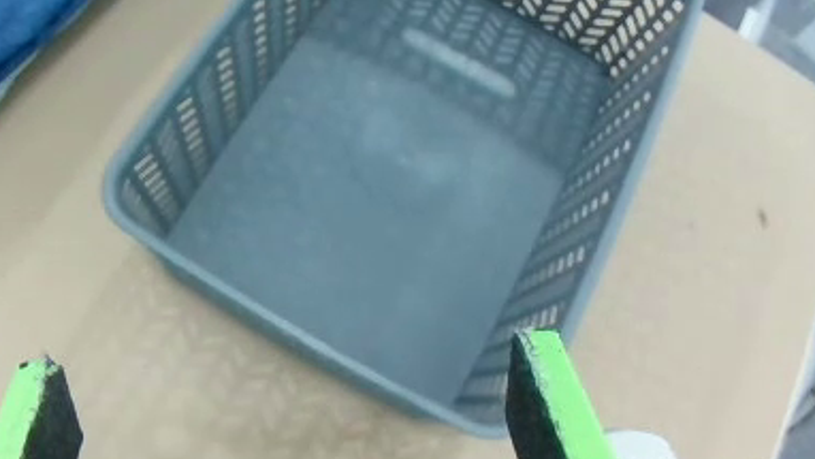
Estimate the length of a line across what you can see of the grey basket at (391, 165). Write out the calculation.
Real size ≈ 22.1 cm
Edge pixels: (236, 5), (617, 227)
Size in pixels = sqrt((617 - 236)^2 + (227 - 5)^2) = 441 px
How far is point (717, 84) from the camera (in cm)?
54.3
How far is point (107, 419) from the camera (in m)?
0.426
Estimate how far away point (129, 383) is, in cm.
43.5
